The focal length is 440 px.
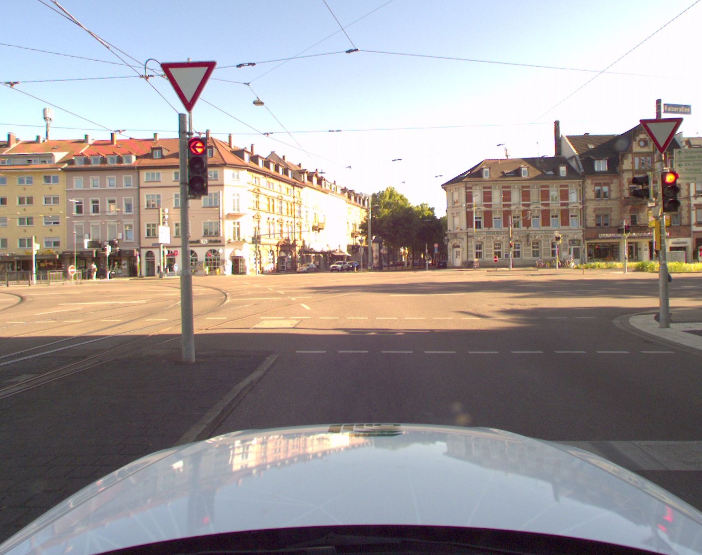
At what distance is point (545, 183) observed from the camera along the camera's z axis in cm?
5648

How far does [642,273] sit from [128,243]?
187 feet

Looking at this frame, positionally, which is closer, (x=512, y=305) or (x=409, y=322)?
(x=409, y=322)

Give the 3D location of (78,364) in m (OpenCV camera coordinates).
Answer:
(-3.85, 1.20, 6.40)

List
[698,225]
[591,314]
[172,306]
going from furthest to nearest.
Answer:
[698,225] > [172,306] > [591,314]

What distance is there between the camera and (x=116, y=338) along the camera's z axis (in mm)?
8418

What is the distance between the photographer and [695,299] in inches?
547

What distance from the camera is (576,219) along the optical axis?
57027mm

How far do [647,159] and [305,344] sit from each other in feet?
208

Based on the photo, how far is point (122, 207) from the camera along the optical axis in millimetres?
58447

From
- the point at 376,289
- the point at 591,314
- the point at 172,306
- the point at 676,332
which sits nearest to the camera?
the point at 676,332

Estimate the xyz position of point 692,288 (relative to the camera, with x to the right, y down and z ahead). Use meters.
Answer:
(13.85, 0.40, 17.73)

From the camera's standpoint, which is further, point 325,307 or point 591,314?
point 325,307

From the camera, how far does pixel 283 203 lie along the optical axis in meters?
70.2

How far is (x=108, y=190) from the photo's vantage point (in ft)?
192

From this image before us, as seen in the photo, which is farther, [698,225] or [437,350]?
[698,225]

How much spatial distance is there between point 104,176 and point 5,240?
607 inches

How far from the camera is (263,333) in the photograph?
8576 mm

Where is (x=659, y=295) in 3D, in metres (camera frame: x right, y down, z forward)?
(10.76, 0.60, 15.28)

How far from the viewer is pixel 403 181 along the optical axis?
23.5 m

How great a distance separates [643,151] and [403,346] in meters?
62.6

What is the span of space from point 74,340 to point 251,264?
53.2 m

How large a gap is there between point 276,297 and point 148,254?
161ft
